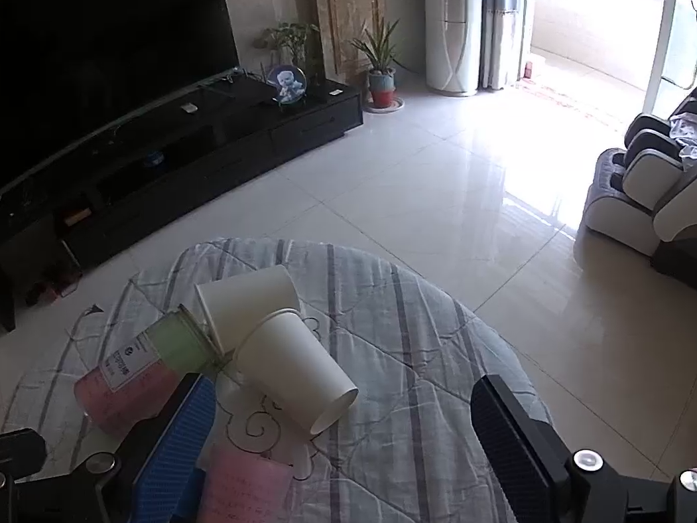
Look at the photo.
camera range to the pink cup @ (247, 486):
25.5 cm
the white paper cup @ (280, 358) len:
10.4 cm
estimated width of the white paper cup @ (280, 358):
5.9 cm
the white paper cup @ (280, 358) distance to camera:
31.8 cm
